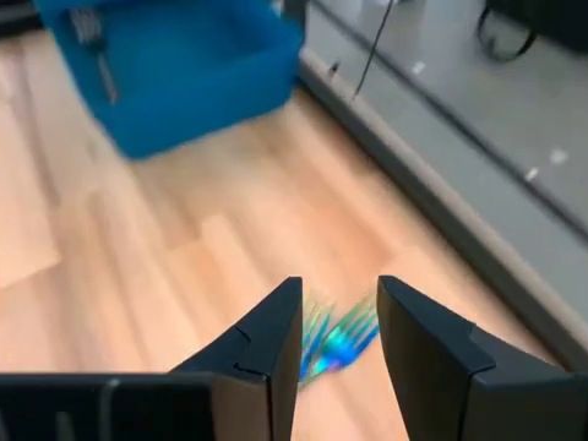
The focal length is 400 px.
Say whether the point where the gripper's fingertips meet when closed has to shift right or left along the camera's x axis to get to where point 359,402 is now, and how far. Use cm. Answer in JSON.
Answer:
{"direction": "right", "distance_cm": 2.6}

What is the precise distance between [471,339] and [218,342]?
0.04m

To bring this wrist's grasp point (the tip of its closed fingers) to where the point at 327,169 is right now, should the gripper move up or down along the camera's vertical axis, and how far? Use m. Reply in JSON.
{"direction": "up", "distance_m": 0.064}

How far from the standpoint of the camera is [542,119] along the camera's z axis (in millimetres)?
1655

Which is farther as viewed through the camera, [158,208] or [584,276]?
[584,276]

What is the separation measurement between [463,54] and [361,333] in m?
2.02

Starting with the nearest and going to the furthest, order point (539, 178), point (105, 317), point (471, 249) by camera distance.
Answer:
point (105, 317)
point (471, 249)
point (539, 178)

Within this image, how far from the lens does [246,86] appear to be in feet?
1.14

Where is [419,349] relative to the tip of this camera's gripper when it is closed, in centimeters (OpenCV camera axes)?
(1.0, 0.6, -3.3)

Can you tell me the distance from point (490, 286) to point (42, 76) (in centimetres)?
45.9

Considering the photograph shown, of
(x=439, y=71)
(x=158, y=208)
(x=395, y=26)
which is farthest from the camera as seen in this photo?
(x=395, y=26)

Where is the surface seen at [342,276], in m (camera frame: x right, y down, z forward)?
(0.036, 0.041, 0.290)

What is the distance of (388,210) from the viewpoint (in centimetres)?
32.5

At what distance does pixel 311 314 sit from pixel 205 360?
217 mm

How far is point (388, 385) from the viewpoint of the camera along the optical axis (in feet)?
0.81

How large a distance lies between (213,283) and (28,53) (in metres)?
0.35

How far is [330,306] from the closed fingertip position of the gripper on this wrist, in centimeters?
17.3

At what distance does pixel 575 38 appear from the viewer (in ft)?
6.13

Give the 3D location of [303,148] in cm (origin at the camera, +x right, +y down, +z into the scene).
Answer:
(0.9, -6.5, 36.1)

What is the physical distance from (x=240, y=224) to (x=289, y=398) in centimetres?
23.7

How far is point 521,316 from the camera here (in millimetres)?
268

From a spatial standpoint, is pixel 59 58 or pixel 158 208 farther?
pixel 59 58

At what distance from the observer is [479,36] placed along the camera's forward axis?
1.93 meters

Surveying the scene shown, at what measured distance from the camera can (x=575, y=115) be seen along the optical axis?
65.98 inches

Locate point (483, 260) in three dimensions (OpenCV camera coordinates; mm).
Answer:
(139, 29, 285)

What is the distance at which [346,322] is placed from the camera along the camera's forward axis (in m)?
0.27

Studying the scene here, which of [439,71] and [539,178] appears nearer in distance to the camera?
[539,178]
